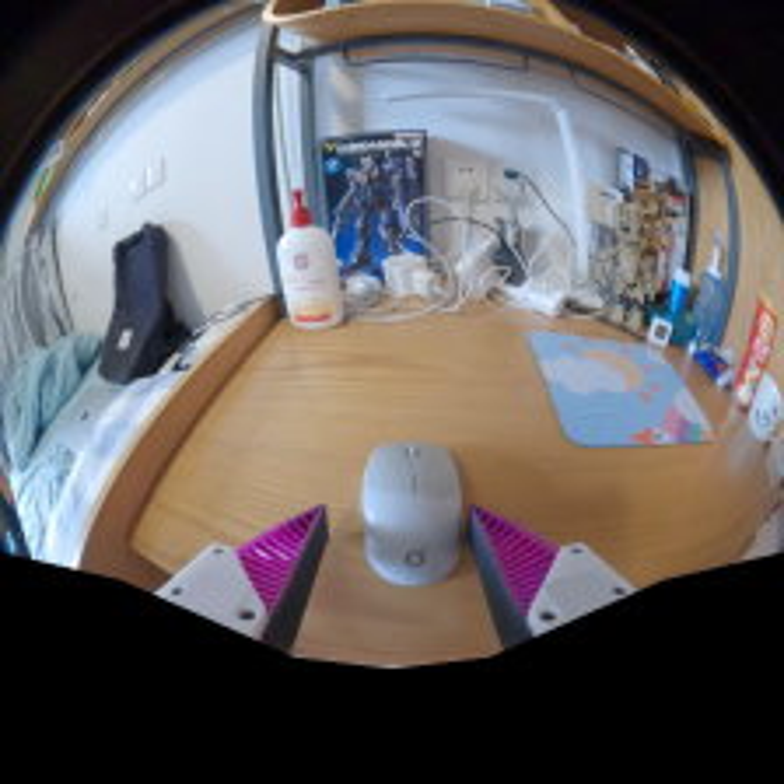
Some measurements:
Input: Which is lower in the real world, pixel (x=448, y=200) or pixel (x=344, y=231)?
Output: It's pixel (x=344, y=231).
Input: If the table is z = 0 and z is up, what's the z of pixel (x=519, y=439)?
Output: Its height is 0.0 cm.
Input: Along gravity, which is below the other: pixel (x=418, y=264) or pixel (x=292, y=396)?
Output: It's pixel (x=292, y=396).
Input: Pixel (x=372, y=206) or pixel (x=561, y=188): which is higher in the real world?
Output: It's pixel (x=561, y=188).
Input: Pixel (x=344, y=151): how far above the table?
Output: It's 26.9 cm up.
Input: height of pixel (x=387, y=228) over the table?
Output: It's 11.2 cm up.
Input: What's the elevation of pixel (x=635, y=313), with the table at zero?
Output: It's 2.7 cm up.
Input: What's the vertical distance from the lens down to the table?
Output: It's 19.8 cm up.
